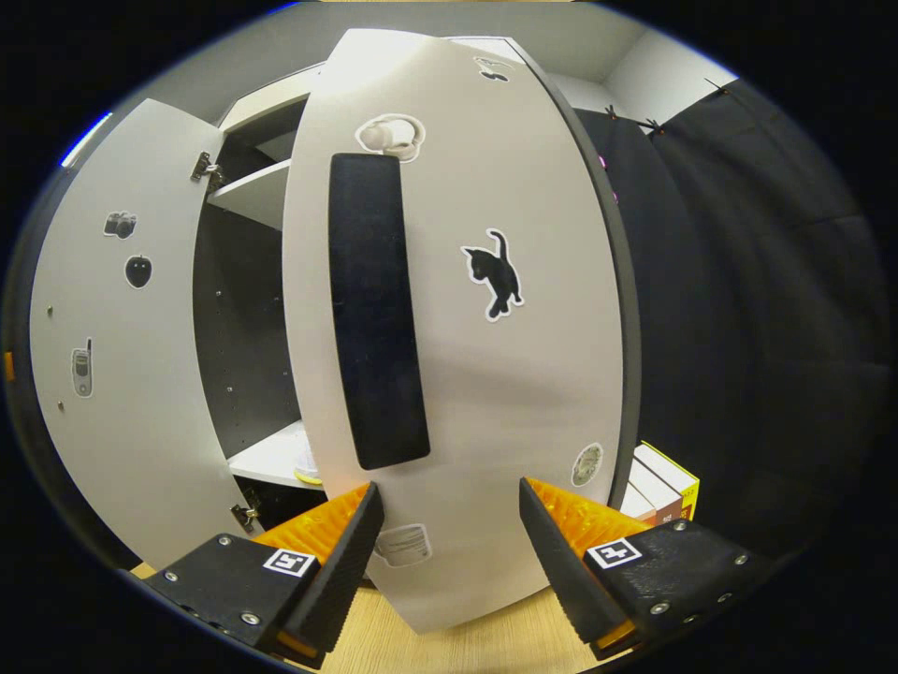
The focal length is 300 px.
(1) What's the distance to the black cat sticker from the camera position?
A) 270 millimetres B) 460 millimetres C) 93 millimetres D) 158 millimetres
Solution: D)
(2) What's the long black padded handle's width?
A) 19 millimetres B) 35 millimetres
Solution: B)
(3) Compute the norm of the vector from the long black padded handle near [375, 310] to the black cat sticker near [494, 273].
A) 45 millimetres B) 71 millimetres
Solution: B)
